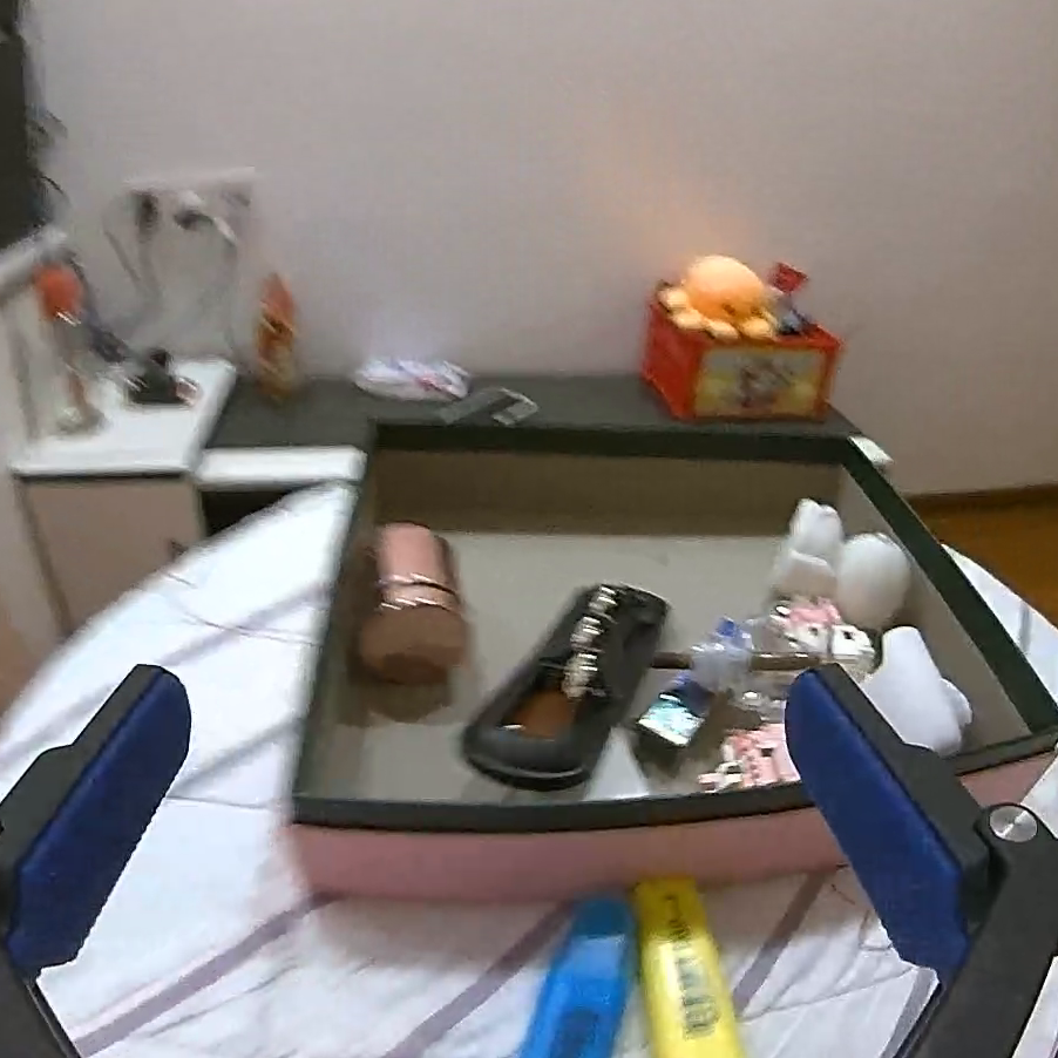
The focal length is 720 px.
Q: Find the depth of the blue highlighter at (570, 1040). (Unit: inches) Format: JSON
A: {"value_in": 5.9}
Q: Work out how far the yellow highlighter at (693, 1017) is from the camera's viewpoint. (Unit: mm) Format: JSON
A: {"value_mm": 154}
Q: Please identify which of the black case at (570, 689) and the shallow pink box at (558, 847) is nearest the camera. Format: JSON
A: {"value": "shallow pink box"}
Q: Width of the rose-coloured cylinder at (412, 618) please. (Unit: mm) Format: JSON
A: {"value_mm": 36}
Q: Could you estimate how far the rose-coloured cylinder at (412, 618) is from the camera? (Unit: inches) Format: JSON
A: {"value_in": 10.6}
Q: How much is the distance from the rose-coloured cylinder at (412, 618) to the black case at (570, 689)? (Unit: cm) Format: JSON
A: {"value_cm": 7.3}
